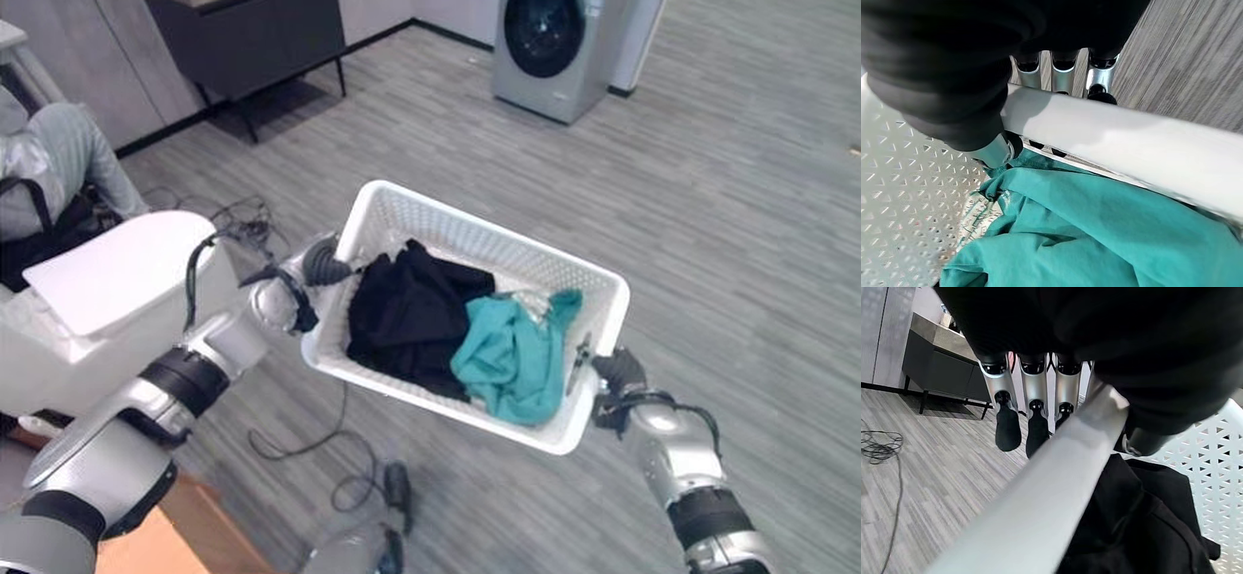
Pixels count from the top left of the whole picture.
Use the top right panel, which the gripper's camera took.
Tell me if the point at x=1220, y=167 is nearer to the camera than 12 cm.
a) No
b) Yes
b)
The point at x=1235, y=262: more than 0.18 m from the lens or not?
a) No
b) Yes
a)
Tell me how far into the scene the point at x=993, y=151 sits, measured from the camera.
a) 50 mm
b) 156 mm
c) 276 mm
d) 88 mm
d)
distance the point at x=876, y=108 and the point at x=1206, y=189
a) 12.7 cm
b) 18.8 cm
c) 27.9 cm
b)
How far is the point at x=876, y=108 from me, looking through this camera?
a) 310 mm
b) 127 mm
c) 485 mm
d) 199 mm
b)
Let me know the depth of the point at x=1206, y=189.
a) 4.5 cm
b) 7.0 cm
b)
